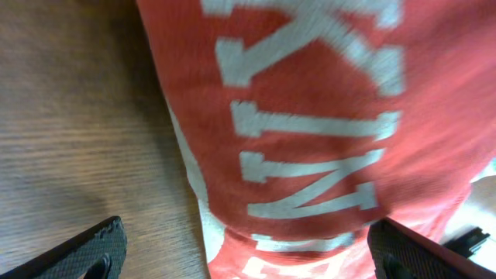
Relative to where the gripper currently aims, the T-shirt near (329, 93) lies 2.0 cm right and 5.6 cm up.
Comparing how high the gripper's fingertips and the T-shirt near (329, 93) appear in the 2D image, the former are lower.
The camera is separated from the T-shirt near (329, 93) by 5.8 cm.
